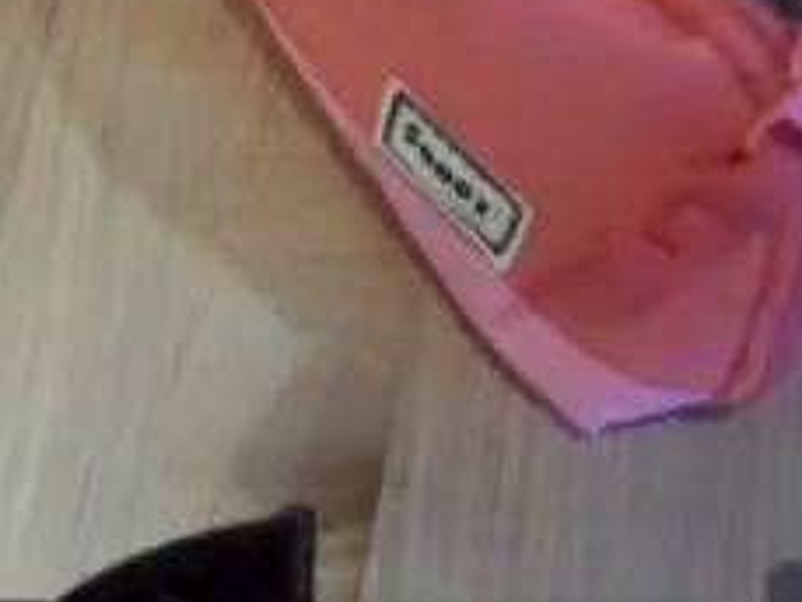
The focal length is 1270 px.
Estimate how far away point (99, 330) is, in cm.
27.4
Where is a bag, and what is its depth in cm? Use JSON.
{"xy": [586, 103], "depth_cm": 20.5}
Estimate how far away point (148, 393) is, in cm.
27.1
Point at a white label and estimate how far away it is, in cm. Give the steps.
Location: (453, 183)
Opposite edges: (382, 109), (516, 243)
Apparent span = √((516 − 382)² + (243 − 109)²) = 190 px
Real span ≈ 3.7 cm
Depth = focal length × real span / apparent span = 1270 × 3.7 / 190 = 24.7 cm
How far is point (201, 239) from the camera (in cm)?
27.8
